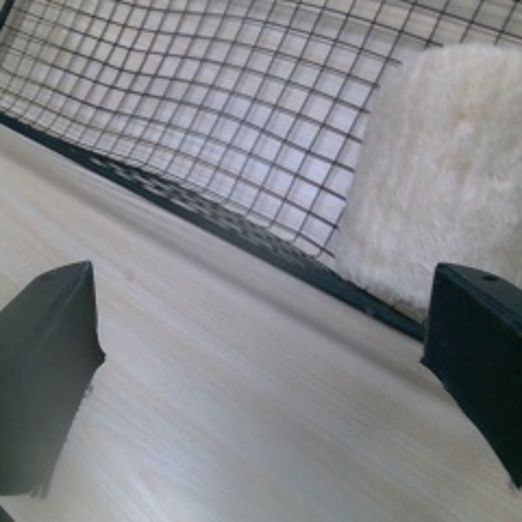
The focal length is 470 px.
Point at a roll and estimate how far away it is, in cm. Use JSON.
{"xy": [460, 162], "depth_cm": 13.6}
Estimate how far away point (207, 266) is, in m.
0.231
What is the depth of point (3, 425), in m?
0.067
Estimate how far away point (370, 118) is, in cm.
16.3
